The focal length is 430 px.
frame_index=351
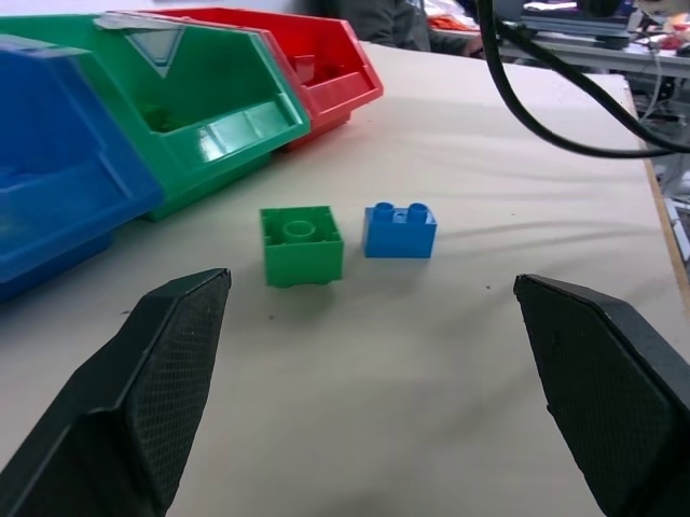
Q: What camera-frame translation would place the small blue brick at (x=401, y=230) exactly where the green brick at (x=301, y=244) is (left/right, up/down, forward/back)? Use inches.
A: Left: 1.7 inches / down: 0.3 inches / back: 1.2 inches.
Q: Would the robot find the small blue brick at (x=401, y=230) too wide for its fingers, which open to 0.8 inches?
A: Yep.
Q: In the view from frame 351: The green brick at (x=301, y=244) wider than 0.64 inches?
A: Yep.
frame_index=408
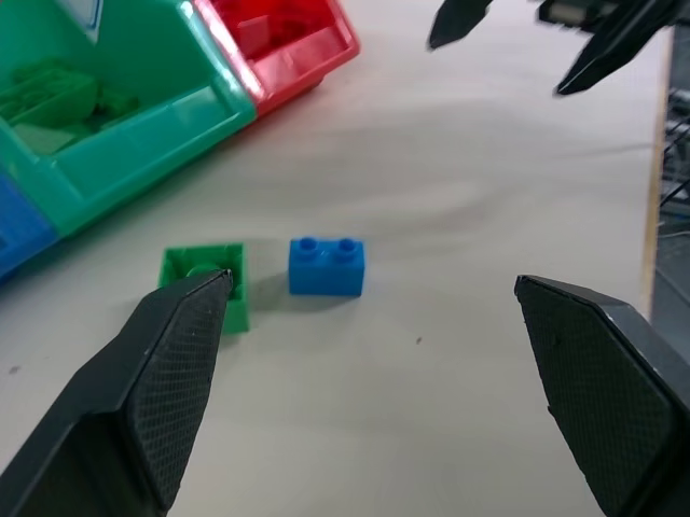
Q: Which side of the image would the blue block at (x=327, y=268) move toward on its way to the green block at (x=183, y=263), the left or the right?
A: Left.
